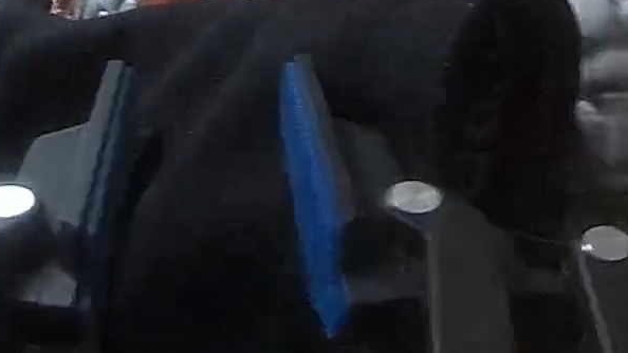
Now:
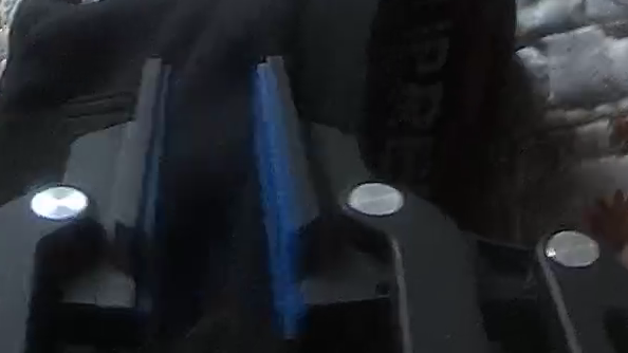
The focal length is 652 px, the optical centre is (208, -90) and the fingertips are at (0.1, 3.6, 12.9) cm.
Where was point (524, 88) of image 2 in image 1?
[579, 148]
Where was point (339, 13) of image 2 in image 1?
[399, 74]
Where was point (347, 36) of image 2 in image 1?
[408, 99]
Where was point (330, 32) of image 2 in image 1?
[388, 91]
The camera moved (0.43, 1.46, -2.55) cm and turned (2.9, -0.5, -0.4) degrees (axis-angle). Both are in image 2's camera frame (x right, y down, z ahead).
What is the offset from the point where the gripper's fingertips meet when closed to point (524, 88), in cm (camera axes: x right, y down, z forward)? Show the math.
Same point in image 1: (579, 148)
Lens distortion: too large to triangulate
Depth by eye ~ 13.5 cm
Right of the camera ~ 7.4 cm
Down from the camera ~ 4.1 cm
Offset = (right, down, depth) - fingertips = (7.4, 4.1, 13.5) - (0.1, 3.6, 12.9) = (7.3, 0.5, 0.6) cm
If I closed now, would that point be between the fingertips? no
